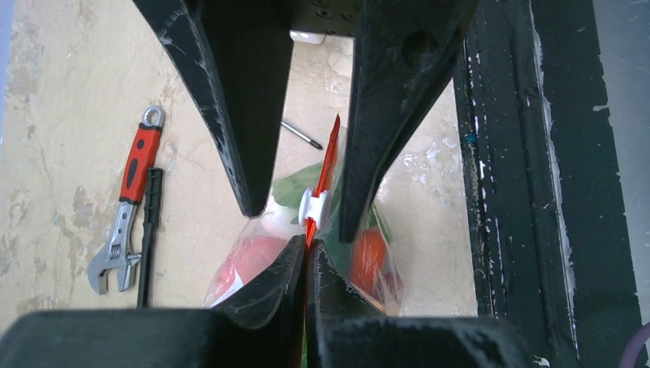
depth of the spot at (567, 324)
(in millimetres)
The depth is 294 millimetres.

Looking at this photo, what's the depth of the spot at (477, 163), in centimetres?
That's 33.9 centimetres.

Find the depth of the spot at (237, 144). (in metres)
About 0.111 metres from the camera.

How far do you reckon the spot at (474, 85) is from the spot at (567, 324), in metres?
Around 0.237 metres.

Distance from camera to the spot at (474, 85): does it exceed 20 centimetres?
Yes.

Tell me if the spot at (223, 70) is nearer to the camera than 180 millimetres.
Yes.

